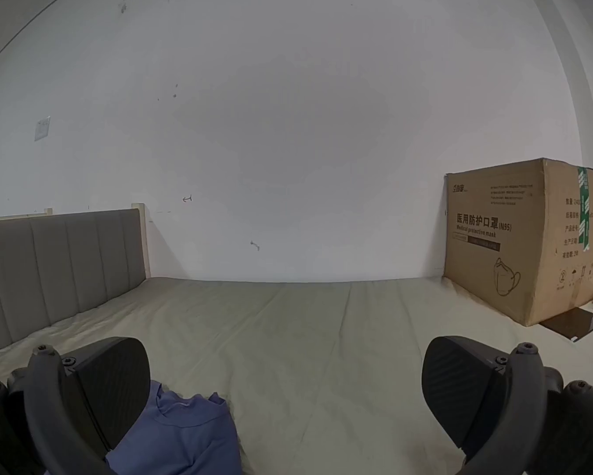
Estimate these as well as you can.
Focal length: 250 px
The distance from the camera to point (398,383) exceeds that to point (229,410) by 0.059 m.
